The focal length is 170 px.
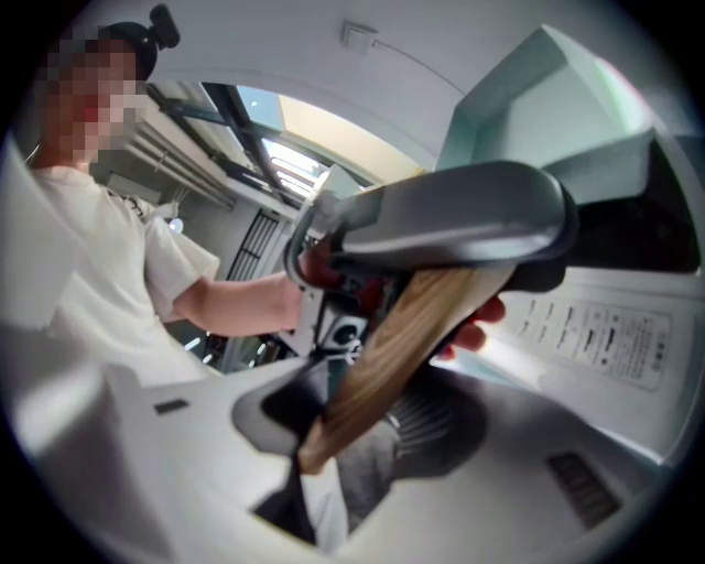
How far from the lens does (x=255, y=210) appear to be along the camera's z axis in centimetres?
491.7

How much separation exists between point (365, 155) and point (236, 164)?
353.0cm

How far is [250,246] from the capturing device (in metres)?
4.929

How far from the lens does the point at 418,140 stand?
529 mm

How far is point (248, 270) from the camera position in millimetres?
4967

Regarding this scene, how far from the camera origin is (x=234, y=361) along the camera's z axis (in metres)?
4.789

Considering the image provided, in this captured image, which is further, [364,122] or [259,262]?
[259,262]

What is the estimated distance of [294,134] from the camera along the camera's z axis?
4.099 ft

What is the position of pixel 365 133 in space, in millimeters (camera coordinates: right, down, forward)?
(76, -1018, 958)

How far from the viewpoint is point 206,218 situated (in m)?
4.546

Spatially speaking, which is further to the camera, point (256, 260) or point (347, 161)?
point (256, 260)

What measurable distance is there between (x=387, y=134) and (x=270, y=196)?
4252 mm

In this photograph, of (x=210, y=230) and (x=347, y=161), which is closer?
(x=347, y=161)

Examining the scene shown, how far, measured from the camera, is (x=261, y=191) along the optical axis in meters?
3.720

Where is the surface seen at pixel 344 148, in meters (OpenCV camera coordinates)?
(-0.087, -1.102, 1.203)

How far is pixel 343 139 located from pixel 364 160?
0.816 feet

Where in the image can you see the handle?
(408, 343)

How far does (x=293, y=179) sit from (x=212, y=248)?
4722mm
